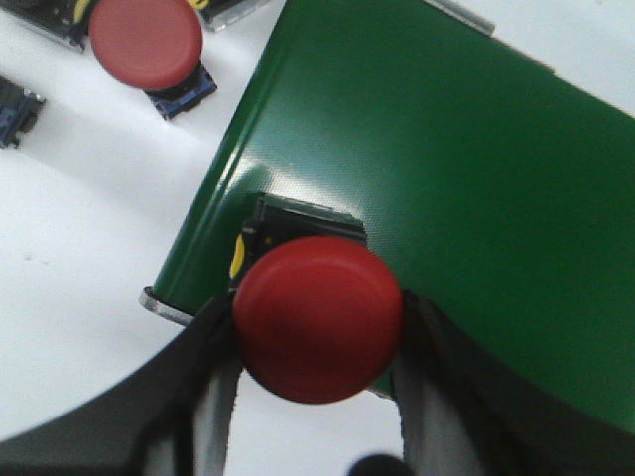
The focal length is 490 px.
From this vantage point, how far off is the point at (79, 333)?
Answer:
approximately 24.5 centimeters
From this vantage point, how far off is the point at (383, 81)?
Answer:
approximately 19.2 centimeters
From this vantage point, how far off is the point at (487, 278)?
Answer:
approximately 20.3 centimeters
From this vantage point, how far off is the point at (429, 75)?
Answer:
approximately 19.4 centimeters
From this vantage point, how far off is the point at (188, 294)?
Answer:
approximately 18.2 centimeters
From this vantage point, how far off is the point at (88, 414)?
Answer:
approximately 6.9 centimeters
